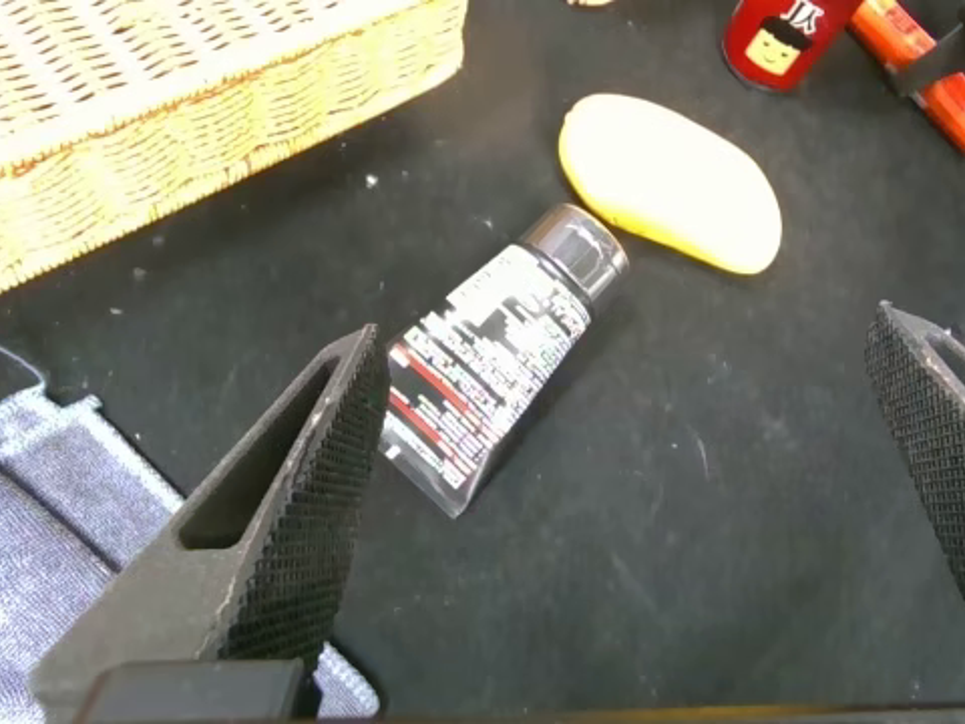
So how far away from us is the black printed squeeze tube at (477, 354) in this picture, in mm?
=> Its depth is about 263 mm.
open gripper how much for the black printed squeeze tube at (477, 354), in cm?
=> Just about 5.3 cm.
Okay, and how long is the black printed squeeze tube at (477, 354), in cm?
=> Around 12.9 cm long.
